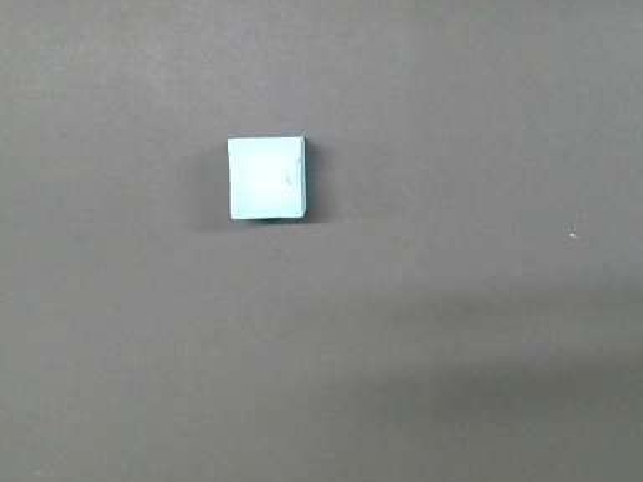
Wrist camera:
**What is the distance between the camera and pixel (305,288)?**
Approx. 59.0 centimetres.

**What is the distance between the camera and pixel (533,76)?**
Approx. 55.8 centimetres.

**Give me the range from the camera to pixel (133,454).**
Approx. 61.9 centimetres.

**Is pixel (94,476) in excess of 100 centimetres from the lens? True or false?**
False.

